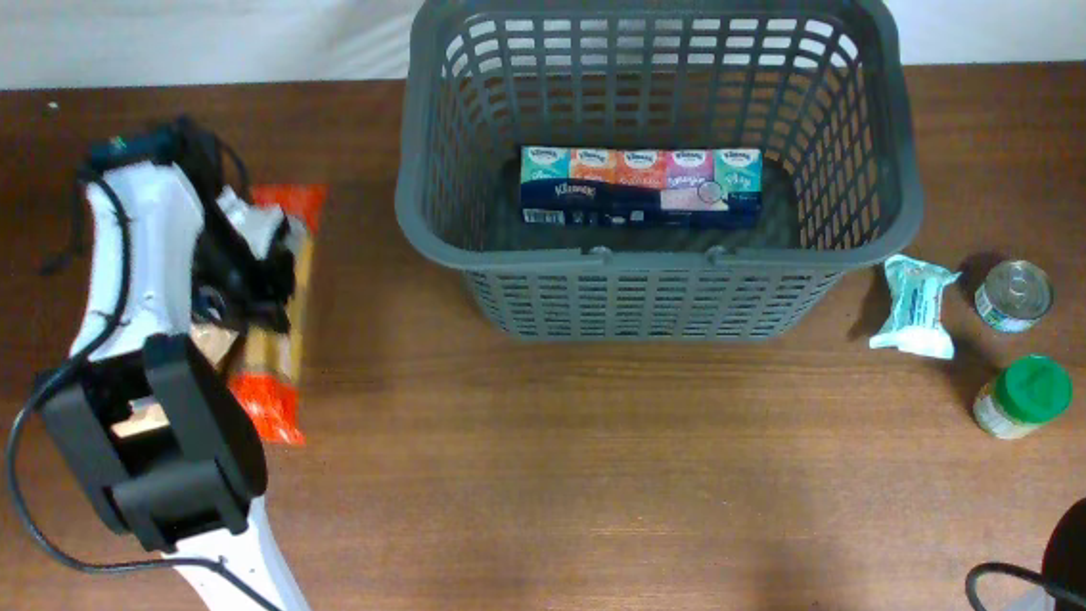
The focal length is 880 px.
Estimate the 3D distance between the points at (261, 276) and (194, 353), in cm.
28.5
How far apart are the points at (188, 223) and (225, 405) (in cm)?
16.6
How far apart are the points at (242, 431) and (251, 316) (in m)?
0.262
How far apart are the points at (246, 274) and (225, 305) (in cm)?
3.9
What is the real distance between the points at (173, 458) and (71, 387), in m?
0.072
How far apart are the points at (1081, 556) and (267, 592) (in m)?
0.513
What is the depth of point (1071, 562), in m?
0.499
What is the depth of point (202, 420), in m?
0.521
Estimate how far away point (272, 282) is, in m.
0.790
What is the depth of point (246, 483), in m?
0.547
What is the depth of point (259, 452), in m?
0.588
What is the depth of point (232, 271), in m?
0.753
